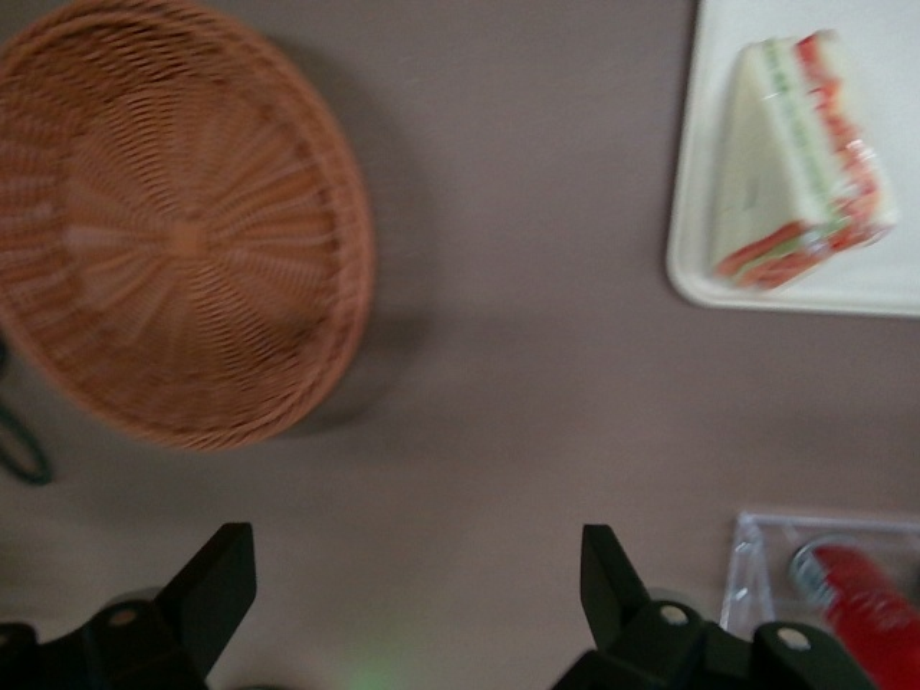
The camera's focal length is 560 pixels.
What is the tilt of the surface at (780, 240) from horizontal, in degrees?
72 deg.
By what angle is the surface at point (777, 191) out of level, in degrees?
84 deg.
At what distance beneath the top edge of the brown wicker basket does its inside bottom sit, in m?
0.042 m.
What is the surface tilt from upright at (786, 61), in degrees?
45 deg.
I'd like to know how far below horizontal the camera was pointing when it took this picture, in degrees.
73 deg.
